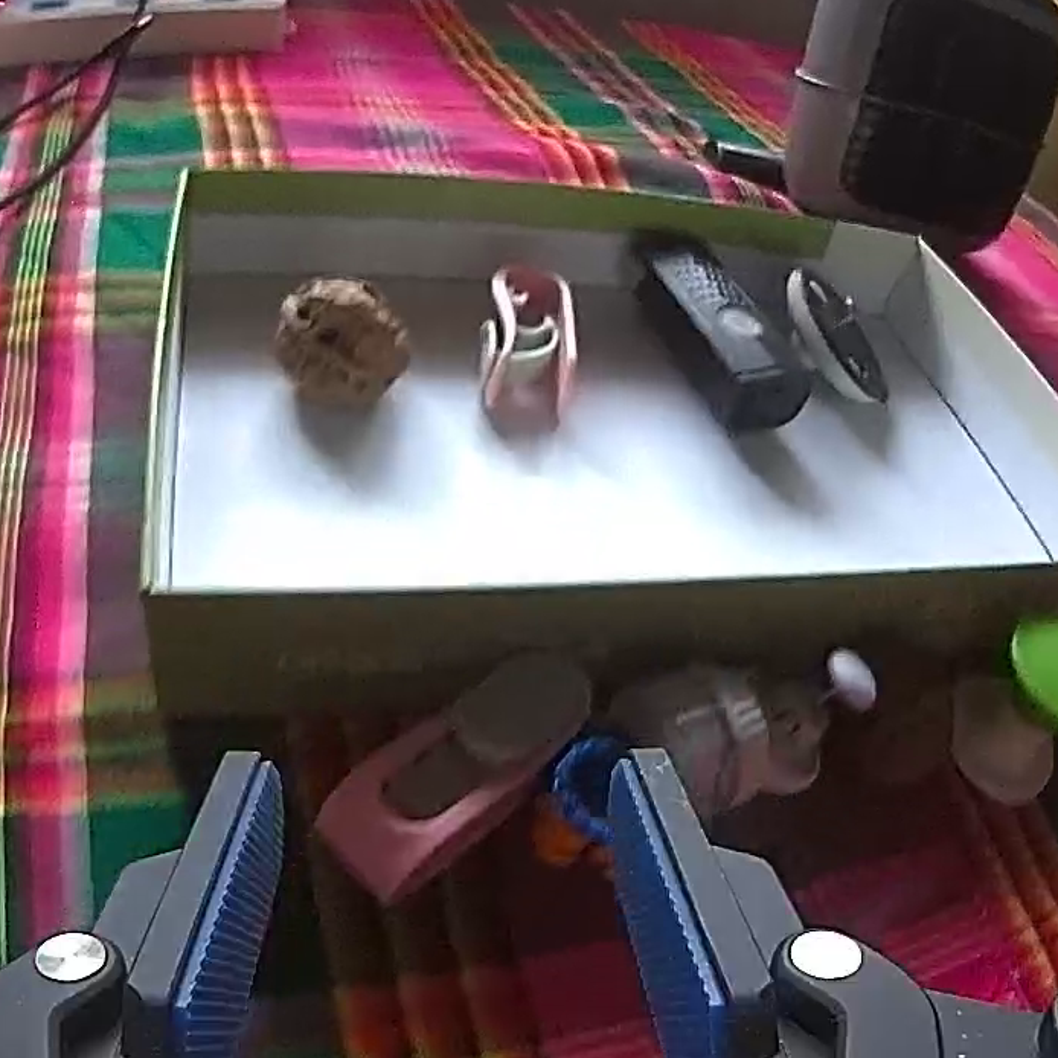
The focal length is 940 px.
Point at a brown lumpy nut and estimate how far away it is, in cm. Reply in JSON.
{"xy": [337, 336], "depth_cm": 21.0}
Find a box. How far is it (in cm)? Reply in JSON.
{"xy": [320, 555], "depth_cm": 19.4}
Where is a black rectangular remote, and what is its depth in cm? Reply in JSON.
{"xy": [735, 355], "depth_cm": 23.2}
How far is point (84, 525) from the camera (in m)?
0.191
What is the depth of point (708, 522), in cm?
22.0
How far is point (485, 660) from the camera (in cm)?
16.4
